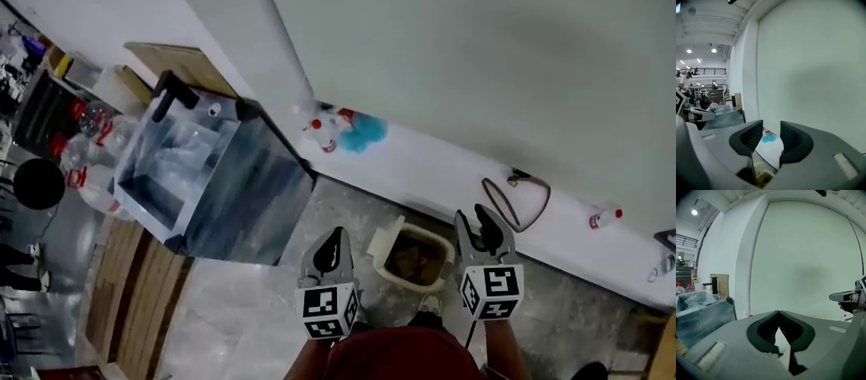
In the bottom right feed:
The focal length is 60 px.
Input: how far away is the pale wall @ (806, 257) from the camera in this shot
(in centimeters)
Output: 44.4 cm
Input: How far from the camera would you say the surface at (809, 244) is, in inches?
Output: 16.2 in
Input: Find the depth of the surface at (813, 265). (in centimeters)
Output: 43.2 cm
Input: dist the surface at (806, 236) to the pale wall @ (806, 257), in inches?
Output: 9.7 in
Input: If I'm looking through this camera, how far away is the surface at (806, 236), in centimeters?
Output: 40.9 cm
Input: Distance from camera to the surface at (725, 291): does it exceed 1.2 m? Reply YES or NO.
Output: NO
